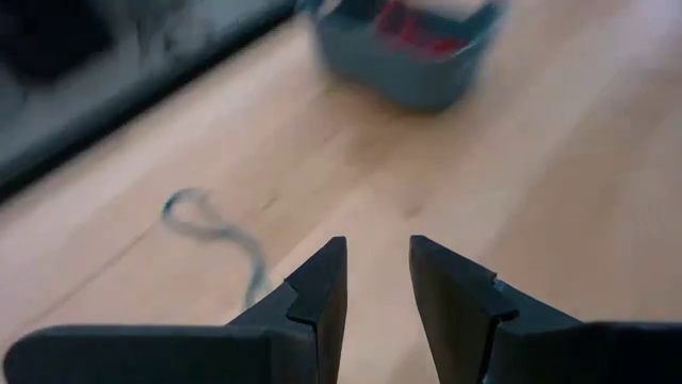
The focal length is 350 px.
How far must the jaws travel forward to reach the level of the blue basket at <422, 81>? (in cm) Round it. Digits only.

17

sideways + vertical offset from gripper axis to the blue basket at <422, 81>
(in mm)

right 46 / up 48

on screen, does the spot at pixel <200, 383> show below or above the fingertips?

below

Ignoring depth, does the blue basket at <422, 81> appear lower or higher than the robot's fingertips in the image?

higher

